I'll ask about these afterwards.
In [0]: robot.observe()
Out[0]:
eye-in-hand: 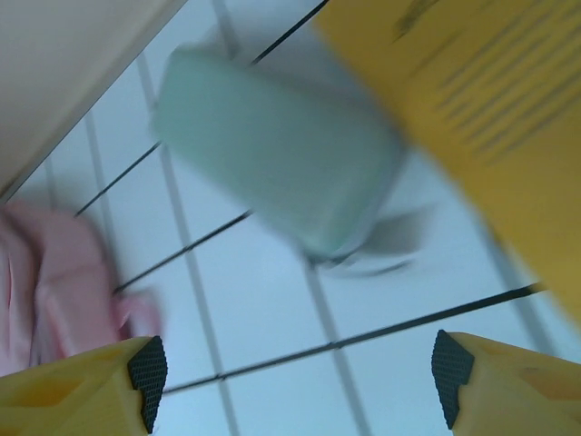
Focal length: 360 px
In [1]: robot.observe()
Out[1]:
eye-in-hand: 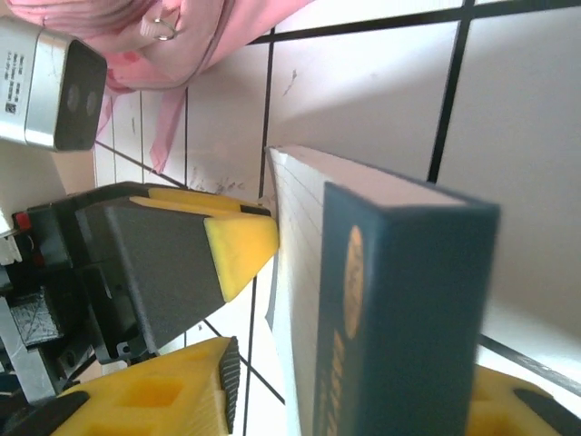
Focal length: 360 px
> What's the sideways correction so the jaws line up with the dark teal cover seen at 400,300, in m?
0.012 right
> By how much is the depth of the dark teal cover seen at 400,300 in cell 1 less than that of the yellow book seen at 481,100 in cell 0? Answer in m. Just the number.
0.119
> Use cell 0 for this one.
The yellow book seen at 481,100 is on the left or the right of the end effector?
right
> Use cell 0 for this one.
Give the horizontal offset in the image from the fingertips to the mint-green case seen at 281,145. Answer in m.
0.007 left
